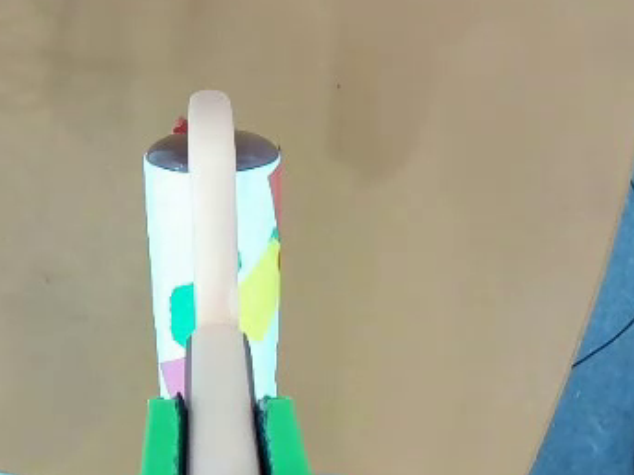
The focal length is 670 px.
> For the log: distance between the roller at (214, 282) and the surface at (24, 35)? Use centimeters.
Approximately 29.8 centimeters.
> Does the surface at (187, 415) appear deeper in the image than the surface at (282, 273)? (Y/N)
N
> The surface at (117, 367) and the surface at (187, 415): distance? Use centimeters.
About 33.0 centimeters.
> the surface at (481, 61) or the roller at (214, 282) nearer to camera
the roller at (214, 282)
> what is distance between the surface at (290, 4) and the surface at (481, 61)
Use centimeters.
roughly 11.9 centimeters
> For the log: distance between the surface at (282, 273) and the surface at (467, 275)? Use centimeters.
Somewhere around 12.1 centimeters.
